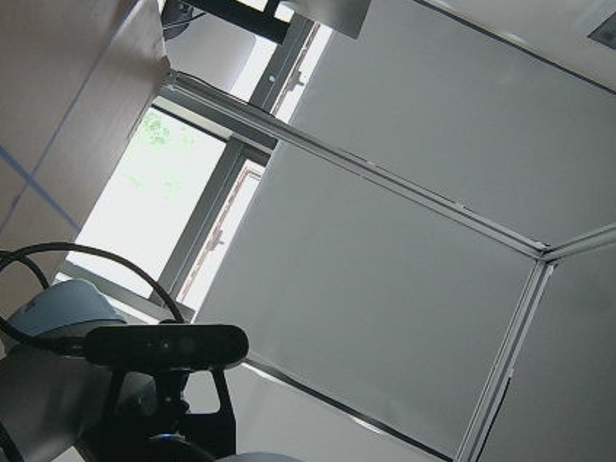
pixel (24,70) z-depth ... 0.82 metres.
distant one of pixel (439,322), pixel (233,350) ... Pixel (439,322).
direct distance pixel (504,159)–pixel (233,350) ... 2.78 metres.
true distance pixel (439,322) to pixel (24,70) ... 2.23 metres.
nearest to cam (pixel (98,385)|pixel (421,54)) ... Pixel (98,385).
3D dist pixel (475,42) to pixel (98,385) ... 2.89 metres.
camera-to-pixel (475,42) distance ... 3.04 metres.
